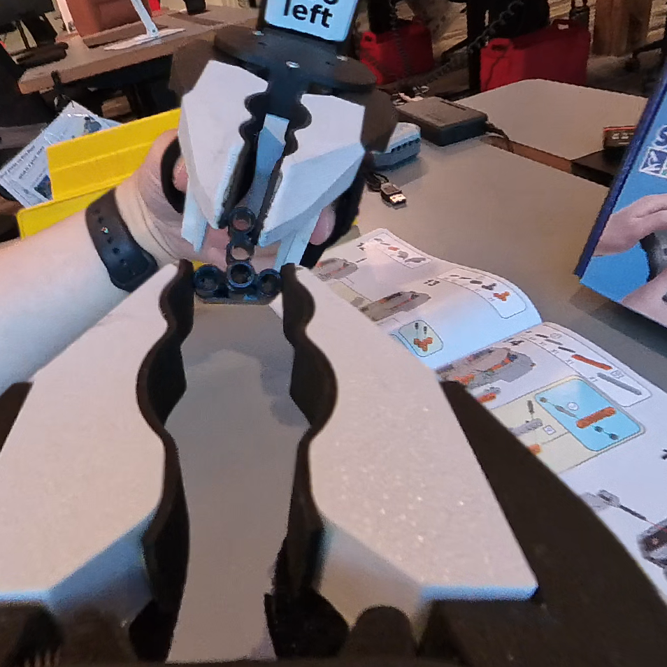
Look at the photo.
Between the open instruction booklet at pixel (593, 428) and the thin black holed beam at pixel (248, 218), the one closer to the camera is the thin black holed beam.
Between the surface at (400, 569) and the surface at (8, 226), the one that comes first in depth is the surface at (400, 569).
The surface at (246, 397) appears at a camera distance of three hundred forty-two millimetres.
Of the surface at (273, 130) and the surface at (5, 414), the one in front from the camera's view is the surface at (5, 414).
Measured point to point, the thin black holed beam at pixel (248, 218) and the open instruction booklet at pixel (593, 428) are two hundred eleven millimetres apart.
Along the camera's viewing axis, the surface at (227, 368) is three hundred sixty-eight millimetres out.
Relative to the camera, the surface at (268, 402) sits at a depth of three hundred thirty-six millimetres.
